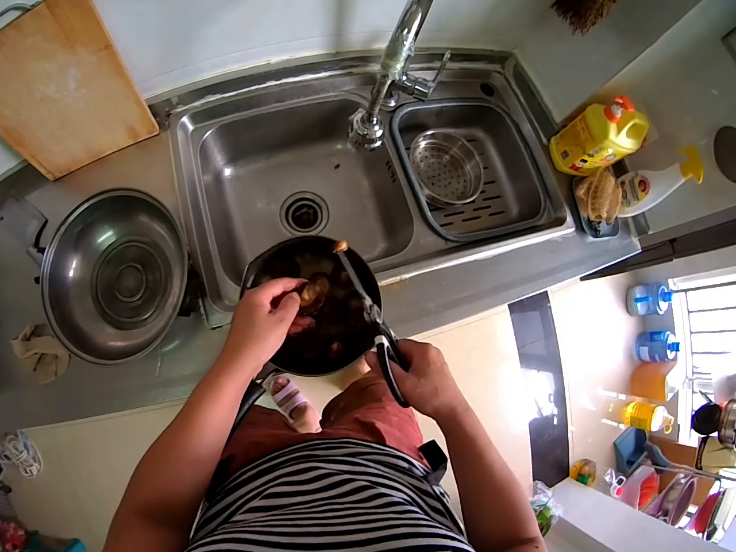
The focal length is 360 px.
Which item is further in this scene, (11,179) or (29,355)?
(11,179)

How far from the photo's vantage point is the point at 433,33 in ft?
1.993

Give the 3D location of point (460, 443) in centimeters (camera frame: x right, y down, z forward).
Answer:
(11.0, 18.4, 35.7)

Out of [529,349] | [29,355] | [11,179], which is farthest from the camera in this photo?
[529,349]

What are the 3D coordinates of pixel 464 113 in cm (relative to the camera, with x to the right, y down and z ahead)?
(24.8, -39.8, 78.5)

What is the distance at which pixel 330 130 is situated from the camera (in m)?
0.777

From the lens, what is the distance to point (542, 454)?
143.8cm

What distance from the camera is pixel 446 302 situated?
0.603 metres

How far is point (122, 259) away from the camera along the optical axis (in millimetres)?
487

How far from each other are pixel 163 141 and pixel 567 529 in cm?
185.1

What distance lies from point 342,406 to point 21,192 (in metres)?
0.835

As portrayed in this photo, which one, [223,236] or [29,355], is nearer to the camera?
[29,355]

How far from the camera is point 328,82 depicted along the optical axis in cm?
62.6

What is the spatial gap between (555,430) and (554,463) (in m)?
0.189

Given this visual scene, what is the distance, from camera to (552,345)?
1.482 meters

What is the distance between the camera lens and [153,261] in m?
0.500

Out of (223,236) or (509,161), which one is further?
(509,161)

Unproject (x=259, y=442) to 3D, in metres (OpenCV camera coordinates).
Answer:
(-0.148, 0.235, 0.441)

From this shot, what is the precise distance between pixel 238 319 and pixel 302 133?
54.5 centimetres

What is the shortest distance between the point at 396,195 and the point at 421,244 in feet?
0.401

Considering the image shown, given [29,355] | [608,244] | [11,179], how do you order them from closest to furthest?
[29,355], [11,179], [608,244]

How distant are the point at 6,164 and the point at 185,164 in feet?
1.327

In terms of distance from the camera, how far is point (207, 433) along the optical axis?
300mm
